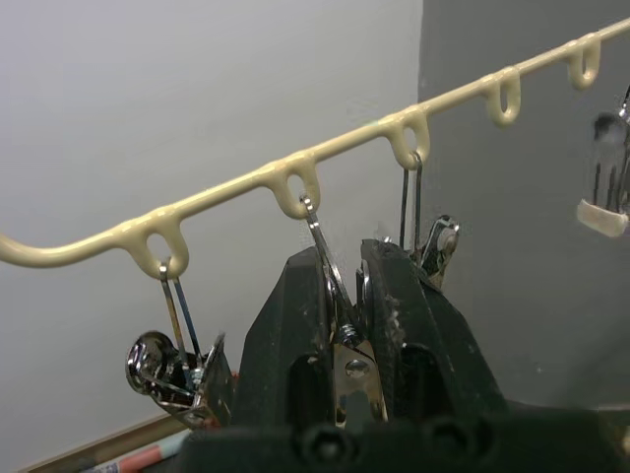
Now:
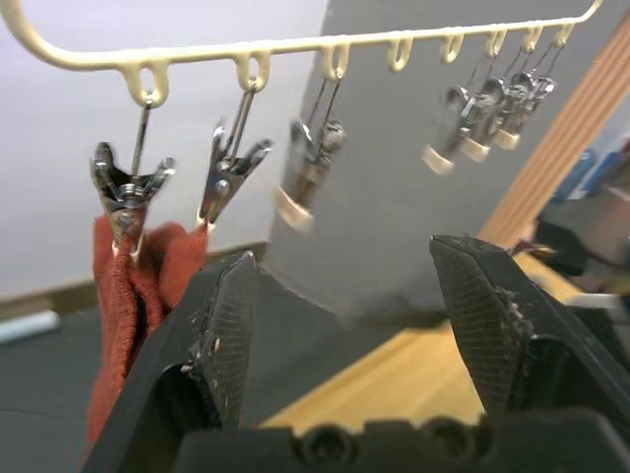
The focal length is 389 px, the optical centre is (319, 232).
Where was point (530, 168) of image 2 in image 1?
out of view
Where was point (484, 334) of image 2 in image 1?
on the gripper
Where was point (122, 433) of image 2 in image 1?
on the gripper
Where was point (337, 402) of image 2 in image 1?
out of view
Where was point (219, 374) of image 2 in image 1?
on the gripper
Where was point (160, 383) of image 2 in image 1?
on the gripper
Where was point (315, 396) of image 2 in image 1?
out of view
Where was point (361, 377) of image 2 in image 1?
out of view
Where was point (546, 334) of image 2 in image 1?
on the gripper
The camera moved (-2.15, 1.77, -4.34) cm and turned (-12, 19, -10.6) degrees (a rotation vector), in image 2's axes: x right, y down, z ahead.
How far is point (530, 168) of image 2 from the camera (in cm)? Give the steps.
Match in image 1: out of view, so can't triangulate
Depth ≈ 46.5 cm
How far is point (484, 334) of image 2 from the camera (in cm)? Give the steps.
Match in image 1: it moves with the camera, so can't triangulate
Depth ≈ 7.6 cm
